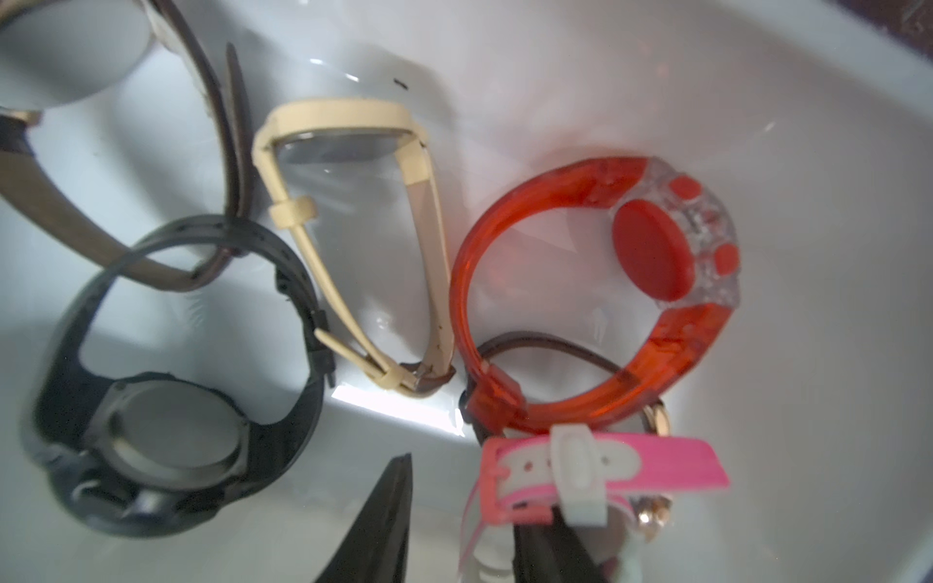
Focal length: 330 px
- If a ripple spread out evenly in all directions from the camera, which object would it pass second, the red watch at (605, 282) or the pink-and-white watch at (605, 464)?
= the red watch
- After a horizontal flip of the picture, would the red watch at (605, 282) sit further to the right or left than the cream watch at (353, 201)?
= left
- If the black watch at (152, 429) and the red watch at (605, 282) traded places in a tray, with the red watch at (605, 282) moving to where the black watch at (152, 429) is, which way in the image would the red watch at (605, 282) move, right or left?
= left
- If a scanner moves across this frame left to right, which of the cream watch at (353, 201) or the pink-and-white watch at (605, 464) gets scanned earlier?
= the cream watch
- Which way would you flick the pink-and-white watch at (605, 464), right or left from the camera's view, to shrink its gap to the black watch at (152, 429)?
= left
